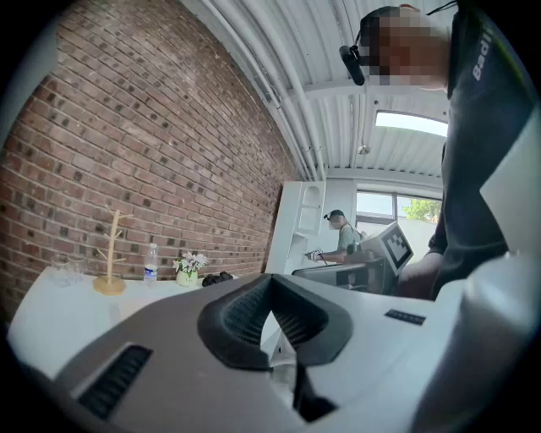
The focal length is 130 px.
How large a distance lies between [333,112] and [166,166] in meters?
2.173

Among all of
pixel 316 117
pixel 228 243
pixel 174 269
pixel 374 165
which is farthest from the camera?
pixel 374 165

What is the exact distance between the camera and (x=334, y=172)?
267.2 cm

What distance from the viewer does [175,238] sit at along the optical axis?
0.644 metres

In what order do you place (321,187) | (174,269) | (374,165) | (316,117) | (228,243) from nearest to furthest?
(174,269), (228,243), (321,187), (316,117), (374,165)

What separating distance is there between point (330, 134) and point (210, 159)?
2008 mm

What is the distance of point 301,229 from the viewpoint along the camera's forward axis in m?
1.455

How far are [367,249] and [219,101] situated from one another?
1.198 meters

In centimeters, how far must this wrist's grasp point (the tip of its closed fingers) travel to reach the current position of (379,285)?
14.4

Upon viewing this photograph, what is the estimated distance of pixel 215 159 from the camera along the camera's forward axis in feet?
2.738

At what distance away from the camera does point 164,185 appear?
1.844ft

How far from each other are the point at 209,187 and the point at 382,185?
3.177 m

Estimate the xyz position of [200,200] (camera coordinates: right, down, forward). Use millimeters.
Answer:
(-454, -85, 776)

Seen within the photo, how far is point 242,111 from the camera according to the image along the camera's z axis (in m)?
0.961

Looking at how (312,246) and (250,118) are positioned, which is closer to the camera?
(250,118)

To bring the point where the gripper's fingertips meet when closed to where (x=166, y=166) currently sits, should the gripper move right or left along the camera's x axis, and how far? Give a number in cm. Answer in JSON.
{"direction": "left", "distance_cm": 56.7}

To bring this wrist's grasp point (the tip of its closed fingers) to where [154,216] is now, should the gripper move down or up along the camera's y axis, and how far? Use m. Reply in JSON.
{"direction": "up", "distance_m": 0.041}

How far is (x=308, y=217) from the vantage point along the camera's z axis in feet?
4.854

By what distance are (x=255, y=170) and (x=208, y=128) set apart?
60.8cm

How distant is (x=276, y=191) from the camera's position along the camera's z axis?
5.573 feet

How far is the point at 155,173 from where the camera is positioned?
1.680ft

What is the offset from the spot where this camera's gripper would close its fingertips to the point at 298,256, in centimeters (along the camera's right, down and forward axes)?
(44.6, 62.4, 182.0)

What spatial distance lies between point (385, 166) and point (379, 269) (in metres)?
3.220

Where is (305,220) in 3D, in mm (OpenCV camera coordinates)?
(423, 77, 1486)

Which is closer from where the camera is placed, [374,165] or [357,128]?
[357,128]

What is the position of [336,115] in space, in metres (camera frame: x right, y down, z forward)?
(1.000, -1.495, 1.527)

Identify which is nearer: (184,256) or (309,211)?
(184,256)
